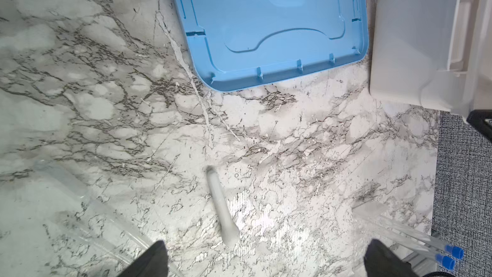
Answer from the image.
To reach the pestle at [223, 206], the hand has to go left.
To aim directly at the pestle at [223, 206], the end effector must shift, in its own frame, down.
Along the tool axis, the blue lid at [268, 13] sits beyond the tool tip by 27.5cm.
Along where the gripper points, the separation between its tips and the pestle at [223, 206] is 14.4cm.
